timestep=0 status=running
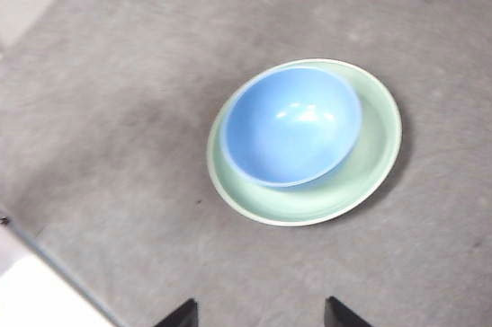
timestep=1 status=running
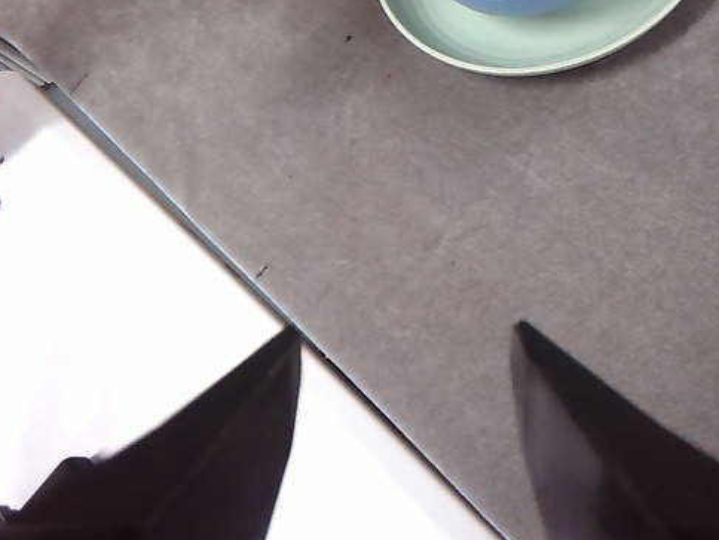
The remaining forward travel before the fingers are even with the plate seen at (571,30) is 284 mm.
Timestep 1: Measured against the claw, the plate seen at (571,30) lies right.
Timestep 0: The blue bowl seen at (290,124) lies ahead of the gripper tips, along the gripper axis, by 348 mm.
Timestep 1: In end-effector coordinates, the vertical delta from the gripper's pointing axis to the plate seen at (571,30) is 16 mm up.
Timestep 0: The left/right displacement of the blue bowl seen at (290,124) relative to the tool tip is 34 mm right.
